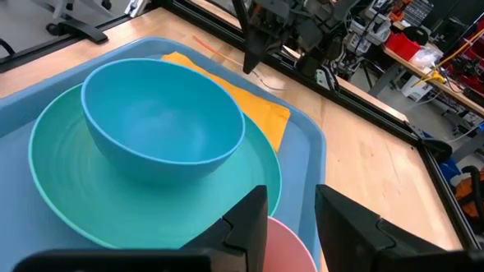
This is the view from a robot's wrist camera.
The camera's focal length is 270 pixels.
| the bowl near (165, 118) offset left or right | 12.6 cm to the left |
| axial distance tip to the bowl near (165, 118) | 20.6 cm |
